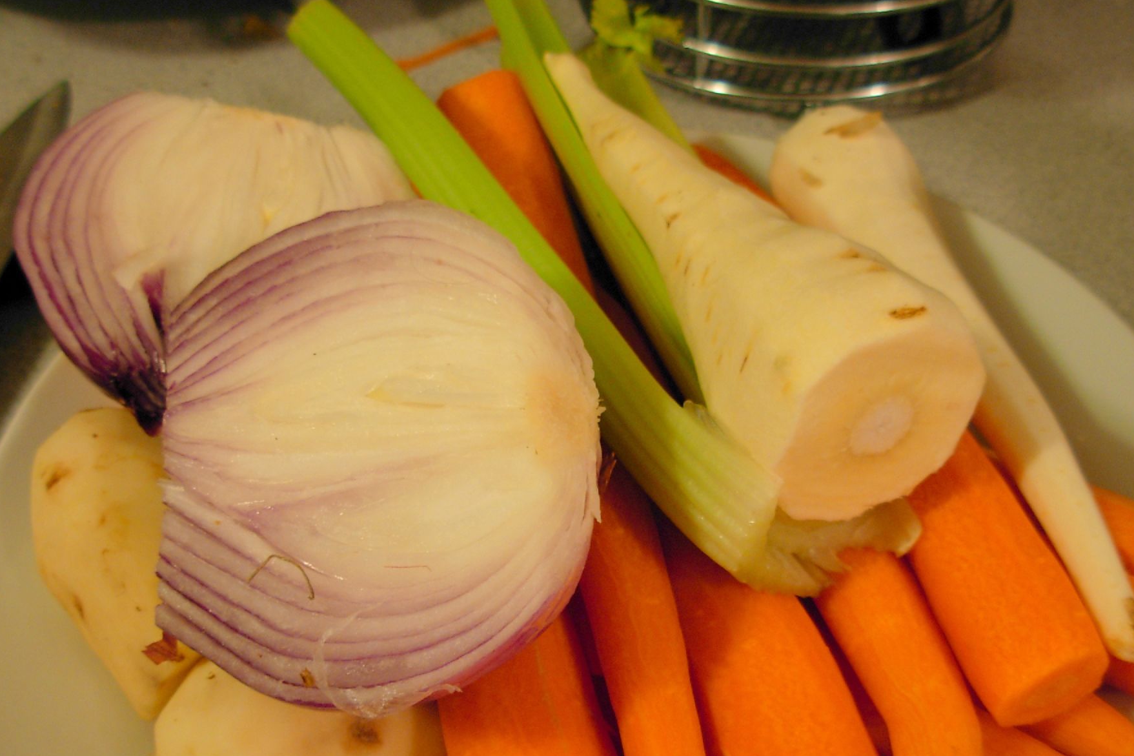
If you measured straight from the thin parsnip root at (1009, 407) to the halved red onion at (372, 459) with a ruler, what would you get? 12.9 cm
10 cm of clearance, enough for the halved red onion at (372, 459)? Yes
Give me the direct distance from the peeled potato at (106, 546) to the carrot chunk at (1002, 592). 16.7 cm
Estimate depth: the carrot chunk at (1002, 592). 18.7 cm
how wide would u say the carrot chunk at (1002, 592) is 2.4 cm
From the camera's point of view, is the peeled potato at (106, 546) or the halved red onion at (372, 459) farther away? The peeled potato
